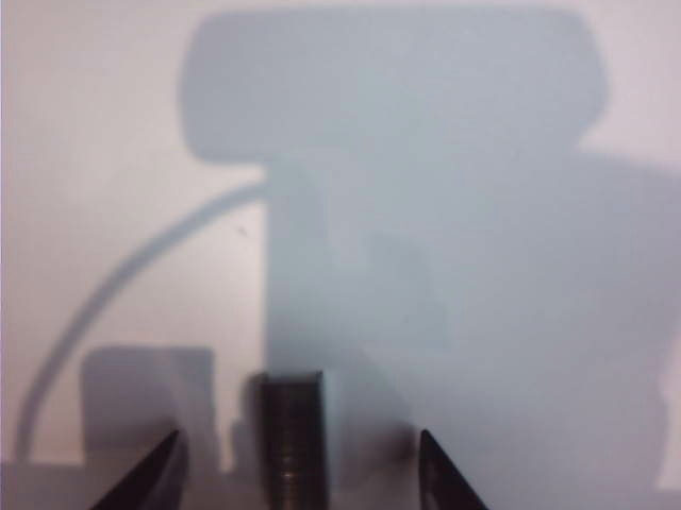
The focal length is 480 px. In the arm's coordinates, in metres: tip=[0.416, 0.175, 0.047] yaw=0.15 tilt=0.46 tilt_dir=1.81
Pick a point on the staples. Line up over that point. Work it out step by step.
Staples: at (293, 440)
Where the gripper would land: (303, 433)
Gap right in the picture ≈ -0.002 m
Gap up in the picture ≈ -0.001 m
Picture right, in the arm's axes = (cos(yaw), sin(yaw)) = (cos(0.15), sin(0.15)) = (0.989, 0.149)
Picture up, in the arm's axes = (-sin(yaw), cos(yaw)) = (-0.149, 0.989)
Move = gap right × picture right + gap up × picture up = -0.002 × (0.989, 0.149) + (-0.001) × (-0.149, 0.989) = (-0.002, -0.001) m
Target = tip + move = (0.416, 0.175) + (-0.002, -0.001) = (0.414, 0.174) m
Distance to move = √((-0.002)² + (-0.001)²) = 0.002 m
Lined up already (within 0.02 m)? 0.002 < 0.02, so yes
